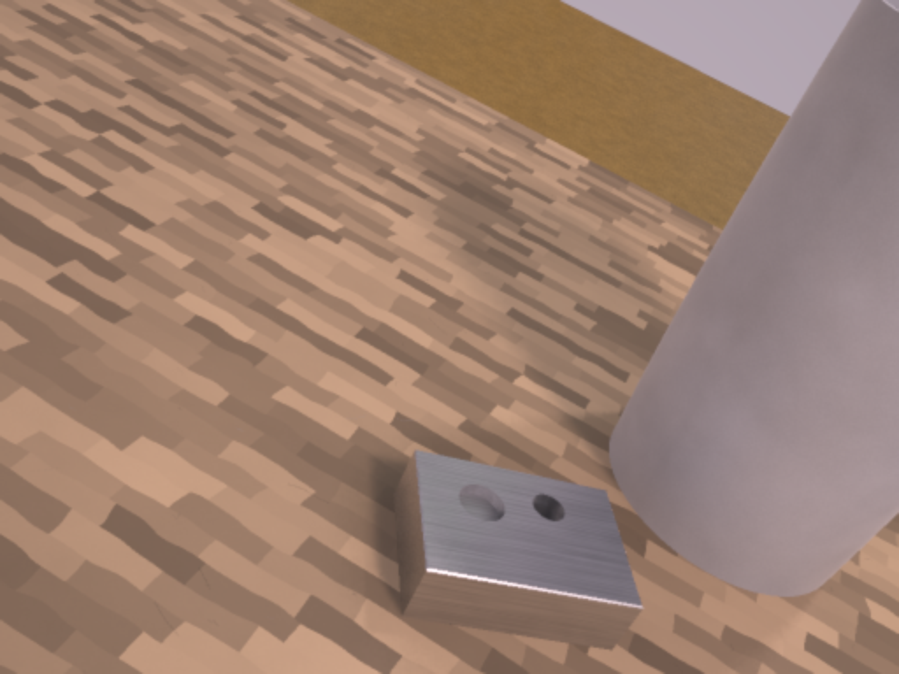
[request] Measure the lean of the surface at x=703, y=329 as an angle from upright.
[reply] around 2°
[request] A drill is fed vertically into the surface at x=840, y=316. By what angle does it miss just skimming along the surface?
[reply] around 1°
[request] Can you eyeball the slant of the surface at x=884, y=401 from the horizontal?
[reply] around 89°
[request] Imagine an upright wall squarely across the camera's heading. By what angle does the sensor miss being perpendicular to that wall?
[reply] around 58°
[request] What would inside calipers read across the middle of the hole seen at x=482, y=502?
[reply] around 16 mm
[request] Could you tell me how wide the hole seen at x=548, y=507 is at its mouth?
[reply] around 12 mm
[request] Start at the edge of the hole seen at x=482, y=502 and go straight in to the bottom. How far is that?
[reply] around 5 mm
